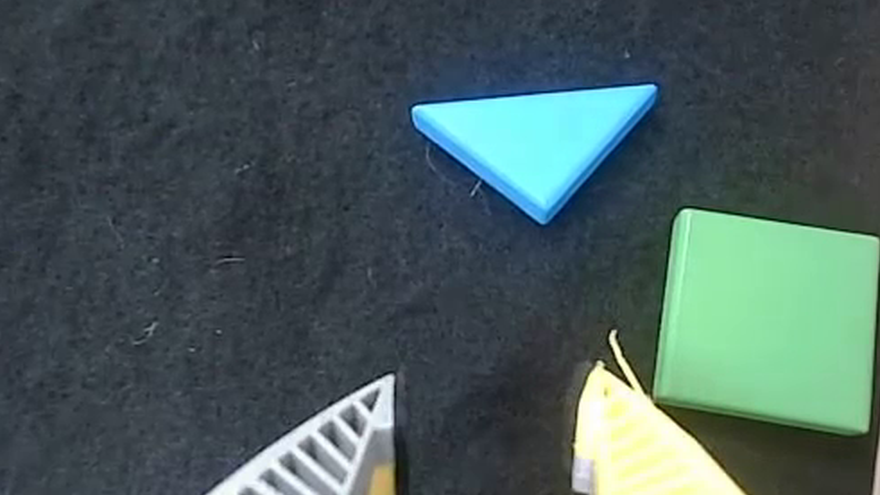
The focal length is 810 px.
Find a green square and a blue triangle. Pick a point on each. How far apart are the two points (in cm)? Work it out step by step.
Green square: pixel (771, 320), depth ≈ 14.1 cm
Blue triangle: pixel (540, 140), depth ≈ 15.6 cm
Difference in the image plane ≈ 5.1 cm
Depth difference = 15.6 - 14.1 = 1.5 cm
Straight-line distance = √(difference in the image plane² + depth difference²) = √(5.1² + 1.5²) = 5.3 cm
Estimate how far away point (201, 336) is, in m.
0.159
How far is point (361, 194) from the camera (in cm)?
16.4
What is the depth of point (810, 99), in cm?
16.1
